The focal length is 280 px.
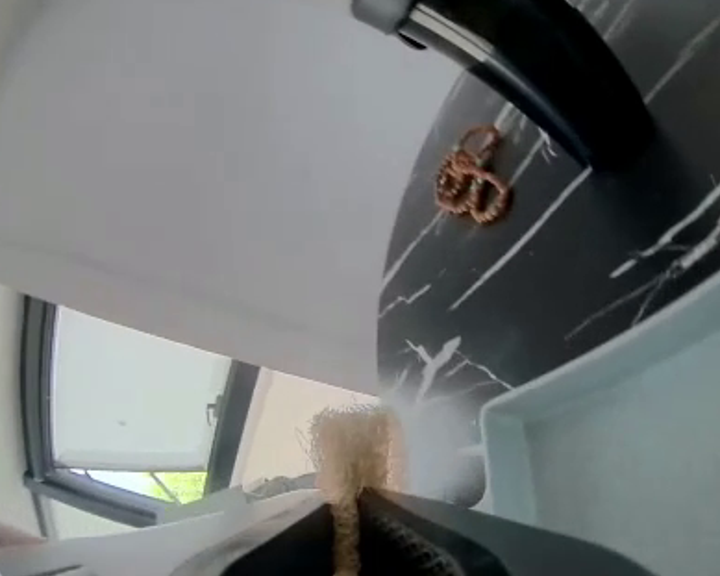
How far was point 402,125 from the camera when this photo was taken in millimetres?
780

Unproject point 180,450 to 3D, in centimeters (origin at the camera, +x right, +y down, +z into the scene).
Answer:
(-75.5, 64.6, 89.8)

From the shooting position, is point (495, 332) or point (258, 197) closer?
point (495, 332)

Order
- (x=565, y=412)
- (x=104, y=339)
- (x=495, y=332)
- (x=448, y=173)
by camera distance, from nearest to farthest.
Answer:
(x=565, y=412), (x=495, y=332), (x=448, y=173), (x=104, y=339)

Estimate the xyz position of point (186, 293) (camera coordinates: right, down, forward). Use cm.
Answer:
(-41.1, -0.1, 60.4)

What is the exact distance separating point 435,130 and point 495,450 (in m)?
0.534

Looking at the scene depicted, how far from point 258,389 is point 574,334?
1000mm

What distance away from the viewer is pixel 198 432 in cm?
93.4

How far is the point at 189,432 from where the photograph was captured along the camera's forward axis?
0.919 meters

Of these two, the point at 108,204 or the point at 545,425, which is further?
the point at 108,204

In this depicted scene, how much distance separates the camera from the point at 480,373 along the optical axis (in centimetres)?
21.5

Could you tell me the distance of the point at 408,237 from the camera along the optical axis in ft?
1.492

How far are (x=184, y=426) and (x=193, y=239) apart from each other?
79.8 cm

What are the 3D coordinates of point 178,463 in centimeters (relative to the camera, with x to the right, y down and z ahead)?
(-77.7, 71.1, 89.0)

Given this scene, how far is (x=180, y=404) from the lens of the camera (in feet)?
2.987

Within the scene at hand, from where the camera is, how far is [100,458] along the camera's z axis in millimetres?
754

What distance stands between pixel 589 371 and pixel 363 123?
0.800 m

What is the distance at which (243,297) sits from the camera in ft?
2.120

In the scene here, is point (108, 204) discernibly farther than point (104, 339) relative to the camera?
No

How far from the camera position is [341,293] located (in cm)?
72.2

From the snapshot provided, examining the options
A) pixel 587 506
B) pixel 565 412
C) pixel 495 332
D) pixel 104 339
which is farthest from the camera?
pixel 104 339

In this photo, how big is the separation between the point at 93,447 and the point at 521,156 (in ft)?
5.046

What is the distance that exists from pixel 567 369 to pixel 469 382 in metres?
0.109
